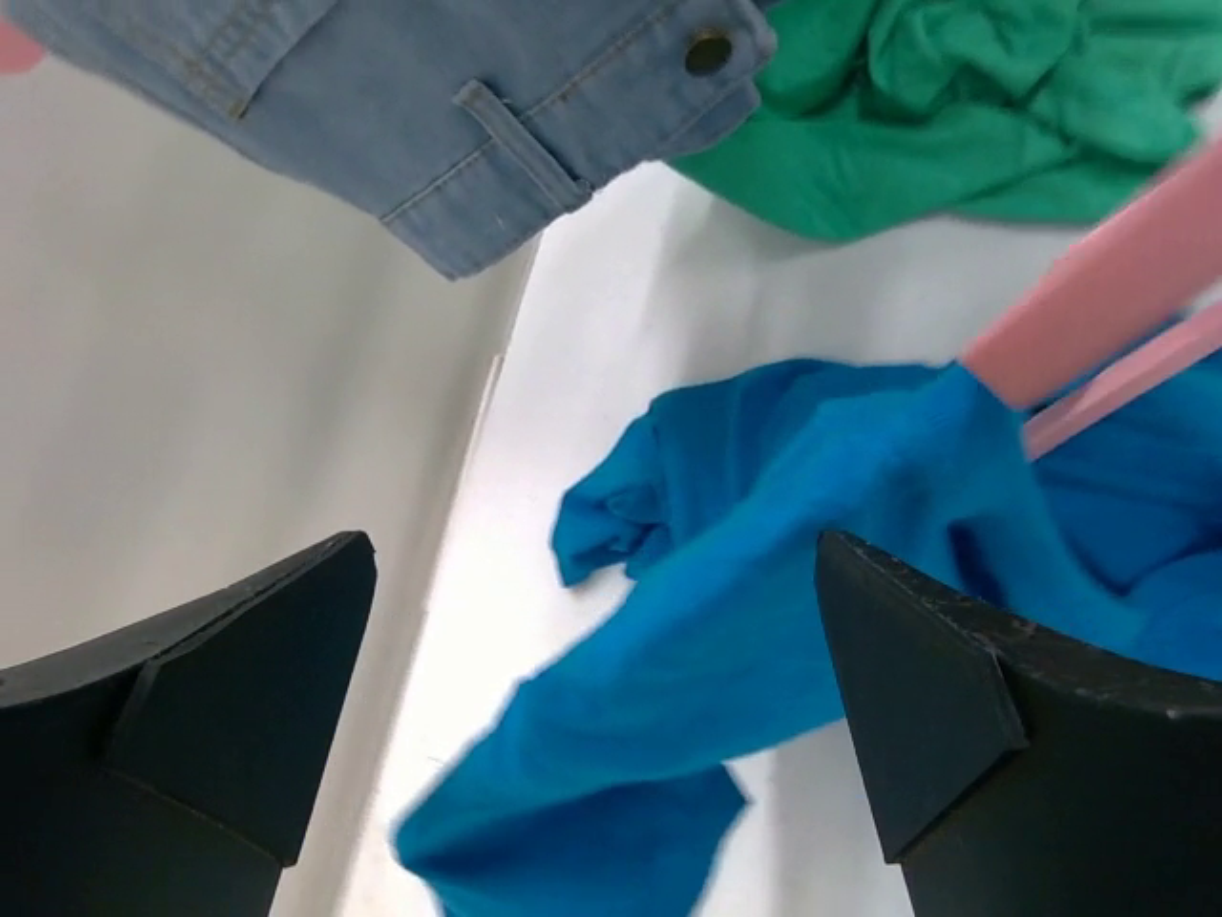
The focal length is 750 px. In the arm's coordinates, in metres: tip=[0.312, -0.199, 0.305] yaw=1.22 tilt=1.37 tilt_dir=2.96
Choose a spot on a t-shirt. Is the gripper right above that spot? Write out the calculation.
T-shirt: at (764, 575)
Where the gripper would land: (1003, 692)
Offset right in the image ≈ 0.018 m, after correcting for the viewing angle (in raw pixels, the point is left of the landing spot)
Offset up in the image ≈ -0.001 m
Image right, in the arm's axes = (cos(yaw), sin(yaw)) = (cos(1.22), sin(1.22)) = (0.344, 0.939)
Image up, in the arm's axes = (-sin(yaw), cos(yaw)) = (-0.939, 0.344)
Move = offset right · image right + offset up · image up = 0.018 · (0.344, 0.939) + (-0.001) · (-0.939, 0.344) = (0.007, 0.017) m
New position = tip + move = (0.312, -0.199) + (0.007, 0.017) = (0.319, -0.182) m
Length of the move = √(0.007² + 0.017²) = 0.018 m
Lined up (within 0.02 m)? 0.018 < 0.02, so yes
